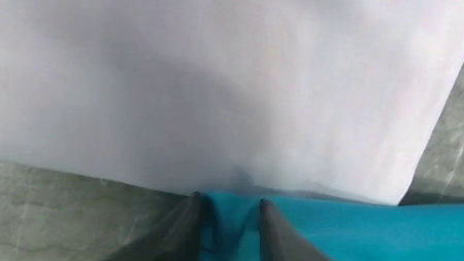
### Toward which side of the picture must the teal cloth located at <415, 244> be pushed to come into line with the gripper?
left

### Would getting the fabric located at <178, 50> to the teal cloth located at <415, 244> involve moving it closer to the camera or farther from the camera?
farther

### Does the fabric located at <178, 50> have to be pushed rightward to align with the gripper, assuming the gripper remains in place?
yep

